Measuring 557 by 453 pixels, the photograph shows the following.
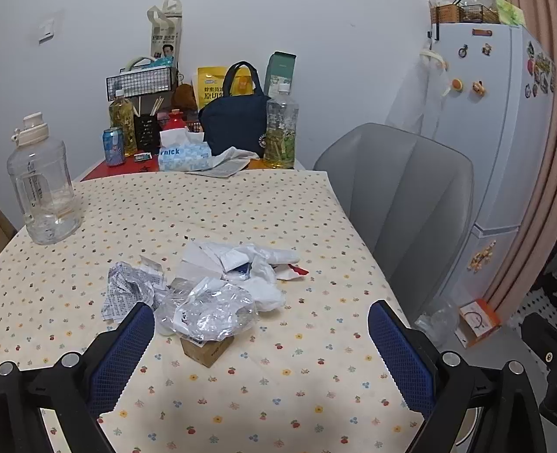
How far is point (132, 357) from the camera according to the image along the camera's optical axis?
80 millimetres

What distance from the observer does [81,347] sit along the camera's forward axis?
8.30 inches

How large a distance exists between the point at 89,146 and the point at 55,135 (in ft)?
0.68

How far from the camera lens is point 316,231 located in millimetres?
458

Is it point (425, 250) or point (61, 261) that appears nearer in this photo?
point (61, 261)

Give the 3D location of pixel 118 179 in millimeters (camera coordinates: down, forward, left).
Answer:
(-123, 593, 409)

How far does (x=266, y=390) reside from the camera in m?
0.21

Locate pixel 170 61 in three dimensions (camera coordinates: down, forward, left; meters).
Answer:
(-0.589, 0.764, 0.371)

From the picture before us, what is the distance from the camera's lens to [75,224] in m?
0.39

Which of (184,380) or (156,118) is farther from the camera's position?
(156,118)

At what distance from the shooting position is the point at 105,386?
59 mm

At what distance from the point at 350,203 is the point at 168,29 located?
2.876 feet

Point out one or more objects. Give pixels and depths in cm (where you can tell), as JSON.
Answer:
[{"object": "clear water jug", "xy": [42, 186]}, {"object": "crumpled clear plastic bag", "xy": [207, 314]}, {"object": "small brown box", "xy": [207, 349], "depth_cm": 21.9}, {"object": "navy bag", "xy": [235, 125], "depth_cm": 72.1}, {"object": "crumpled printed paper", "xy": [129, 288], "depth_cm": 24.2}, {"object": "tissue box", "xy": [183, 155], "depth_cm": 62.6}]

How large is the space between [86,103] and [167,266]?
100.6 cm

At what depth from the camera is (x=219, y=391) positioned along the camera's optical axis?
20.7 cm

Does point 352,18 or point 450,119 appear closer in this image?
point 352,18

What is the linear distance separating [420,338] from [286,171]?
0.62 meters

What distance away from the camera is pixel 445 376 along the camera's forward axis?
0.06 metres
